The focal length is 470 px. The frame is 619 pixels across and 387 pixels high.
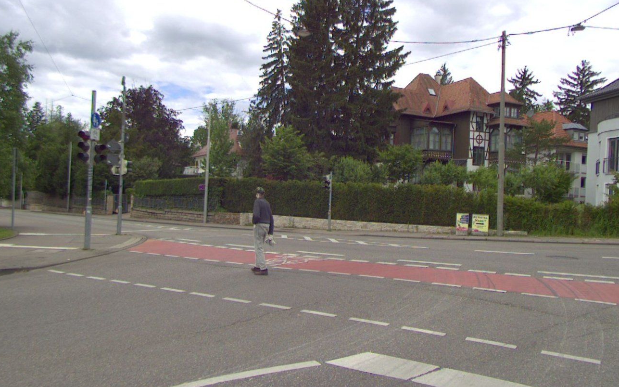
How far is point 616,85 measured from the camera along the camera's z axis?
3718 cm

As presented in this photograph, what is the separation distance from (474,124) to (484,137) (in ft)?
5.74

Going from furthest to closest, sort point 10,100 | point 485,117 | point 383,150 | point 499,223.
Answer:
point 485,117
point 383,150
point 499,223
point 10,100

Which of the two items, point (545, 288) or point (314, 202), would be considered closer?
point (545, 288)

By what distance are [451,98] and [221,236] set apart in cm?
4445

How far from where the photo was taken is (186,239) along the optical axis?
50.5 feet

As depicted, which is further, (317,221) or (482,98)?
(482,98)

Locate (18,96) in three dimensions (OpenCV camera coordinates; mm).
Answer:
(-13022, -4190, 20533)

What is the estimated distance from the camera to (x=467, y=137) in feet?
170

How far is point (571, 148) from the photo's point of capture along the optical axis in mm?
59328

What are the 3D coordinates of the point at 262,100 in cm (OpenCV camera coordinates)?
(-612, -1158, 6105)

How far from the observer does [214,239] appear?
1586 cm

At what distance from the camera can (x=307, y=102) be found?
41.4 meters

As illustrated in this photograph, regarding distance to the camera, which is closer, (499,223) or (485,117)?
(499,223)

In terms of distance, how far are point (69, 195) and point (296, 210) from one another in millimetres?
40157

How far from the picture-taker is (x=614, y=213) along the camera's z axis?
24.5m

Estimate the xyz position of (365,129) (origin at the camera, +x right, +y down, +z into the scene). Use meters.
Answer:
(4.94, -5.54, 42.84)

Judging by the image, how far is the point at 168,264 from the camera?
32.9 ft

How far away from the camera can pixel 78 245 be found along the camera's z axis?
12.7 m

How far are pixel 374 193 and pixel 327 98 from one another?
14.7m

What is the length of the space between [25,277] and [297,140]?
33.4 meters

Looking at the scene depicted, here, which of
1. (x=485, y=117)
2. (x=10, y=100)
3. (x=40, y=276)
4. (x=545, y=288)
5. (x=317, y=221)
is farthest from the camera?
(x=485, y=117)

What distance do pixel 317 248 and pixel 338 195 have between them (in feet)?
53.9
